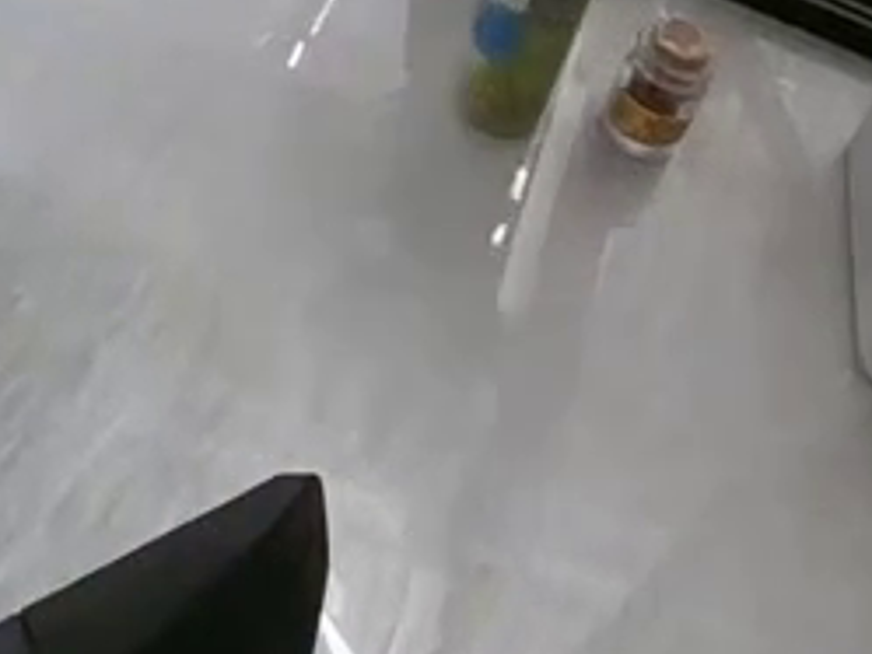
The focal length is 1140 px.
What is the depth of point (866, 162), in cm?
54.2
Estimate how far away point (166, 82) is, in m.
0.460
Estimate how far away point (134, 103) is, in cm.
44.9
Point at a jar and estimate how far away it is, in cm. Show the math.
Location: (670, 61)
Edge pixels: (634, 151), (689, 22)
Apparent span = sqrt((689 - 634)**2 + (151 - 22)**2) = 140 px
Actual span ~ 6.2 cm
Distance = focal length * actual span / apparent span = 1140 * 6.2 / 140 = 50.5 cm
